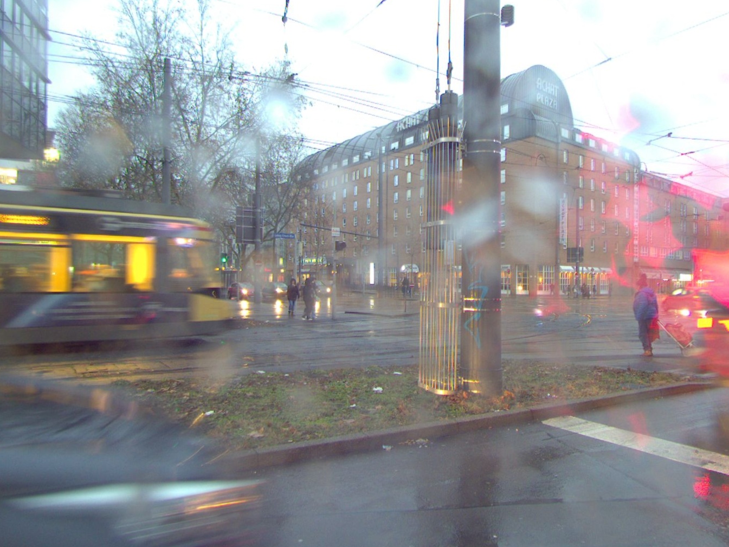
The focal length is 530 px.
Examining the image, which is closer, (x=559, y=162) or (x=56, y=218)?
(x=56, y=218)

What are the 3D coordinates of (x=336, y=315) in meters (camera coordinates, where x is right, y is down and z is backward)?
(-1.13, 1.62, -21.09)

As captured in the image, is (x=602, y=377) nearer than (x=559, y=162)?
Yes

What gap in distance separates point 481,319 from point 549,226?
68119 millimetres

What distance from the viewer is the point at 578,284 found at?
231 feet

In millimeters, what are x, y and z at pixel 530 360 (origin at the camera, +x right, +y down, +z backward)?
(3090, 1553, -10064)

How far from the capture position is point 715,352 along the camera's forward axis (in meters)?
6.09

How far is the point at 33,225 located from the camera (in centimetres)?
1070

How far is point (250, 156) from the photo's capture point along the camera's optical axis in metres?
36.8

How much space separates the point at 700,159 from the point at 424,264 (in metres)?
3.61

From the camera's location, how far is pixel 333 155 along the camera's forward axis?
68.5ft

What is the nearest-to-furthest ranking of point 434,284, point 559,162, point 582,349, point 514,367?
1. point 434,284
2. point 514,367
3. point 582,349
4. point 559,162

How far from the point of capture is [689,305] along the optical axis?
639 cm

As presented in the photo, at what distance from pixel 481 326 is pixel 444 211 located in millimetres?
1355

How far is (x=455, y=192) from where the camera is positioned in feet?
20.2

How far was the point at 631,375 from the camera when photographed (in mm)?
7531

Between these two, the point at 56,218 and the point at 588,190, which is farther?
the point at 588,190

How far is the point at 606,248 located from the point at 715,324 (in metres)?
81.2

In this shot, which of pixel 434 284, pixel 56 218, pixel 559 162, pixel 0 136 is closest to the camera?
pixel 434 284

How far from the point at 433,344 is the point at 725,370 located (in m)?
3.15

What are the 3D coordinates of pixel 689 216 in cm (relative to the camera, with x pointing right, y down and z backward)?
(401, -67, -671)

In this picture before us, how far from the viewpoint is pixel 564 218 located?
238 ft

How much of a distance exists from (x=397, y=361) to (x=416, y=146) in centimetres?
489
